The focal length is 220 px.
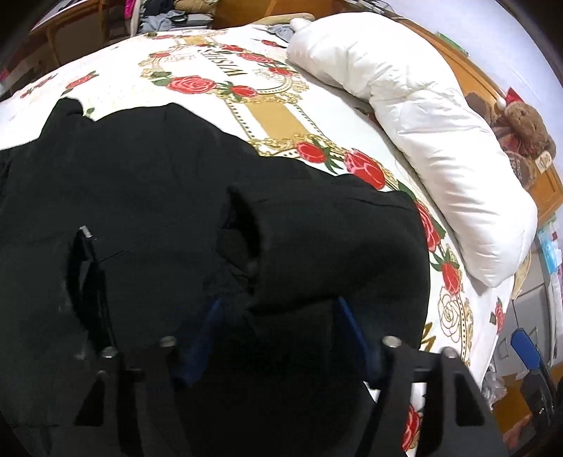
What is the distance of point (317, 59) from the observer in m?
0.379

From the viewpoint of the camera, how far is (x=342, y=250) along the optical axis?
4.64 inches

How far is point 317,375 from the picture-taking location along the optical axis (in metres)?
0.131

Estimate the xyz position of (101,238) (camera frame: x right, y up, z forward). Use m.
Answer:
(-0.130, 0.002, 0.120)

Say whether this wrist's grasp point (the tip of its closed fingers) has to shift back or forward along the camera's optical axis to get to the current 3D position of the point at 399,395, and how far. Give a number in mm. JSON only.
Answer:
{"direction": "back", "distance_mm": 88}

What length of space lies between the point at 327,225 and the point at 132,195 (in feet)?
0.479

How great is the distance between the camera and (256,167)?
7.43 inches

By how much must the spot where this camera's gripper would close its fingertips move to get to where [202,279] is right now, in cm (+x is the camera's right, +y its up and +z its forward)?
(-4.9, 1.0, 0.5)

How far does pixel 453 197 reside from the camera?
0.291m

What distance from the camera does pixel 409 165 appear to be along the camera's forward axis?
0.396 m

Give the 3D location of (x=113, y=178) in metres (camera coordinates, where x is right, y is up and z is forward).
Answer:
(-0.137, 0.053, 0.137)

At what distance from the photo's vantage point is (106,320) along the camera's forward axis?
0.101 meters

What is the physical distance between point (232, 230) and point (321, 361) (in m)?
0.111

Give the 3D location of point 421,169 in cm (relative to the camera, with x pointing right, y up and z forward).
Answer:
(28.9, 14.5, 34.4)

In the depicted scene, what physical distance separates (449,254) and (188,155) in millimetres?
432

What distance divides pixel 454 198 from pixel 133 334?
476 millimetres

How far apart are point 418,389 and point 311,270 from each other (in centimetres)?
23.2

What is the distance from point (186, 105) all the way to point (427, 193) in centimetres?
48.7

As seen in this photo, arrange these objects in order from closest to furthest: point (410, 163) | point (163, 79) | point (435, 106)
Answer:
point (435, 106), point (163, 79), point (410, 163)

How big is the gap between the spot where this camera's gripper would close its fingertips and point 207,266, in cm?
5.1

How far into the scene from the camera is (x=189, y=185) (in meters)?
0.158

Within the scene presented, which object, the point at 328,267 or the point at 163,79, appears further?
the point at 163,79

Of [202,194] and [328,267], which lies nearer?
[328,267]

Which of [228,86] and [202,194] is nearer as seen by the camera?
[202,194]

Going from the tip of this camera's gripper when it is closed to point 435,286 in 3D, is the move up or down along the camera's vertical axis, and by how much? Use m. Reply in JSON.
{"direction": "down", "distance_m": 0.032}

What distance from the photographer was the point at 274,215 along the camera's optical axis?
116 mm

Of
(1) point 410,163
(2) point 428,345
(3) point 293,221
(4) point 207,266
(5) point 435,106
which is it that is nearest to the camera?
(3) point 293,221
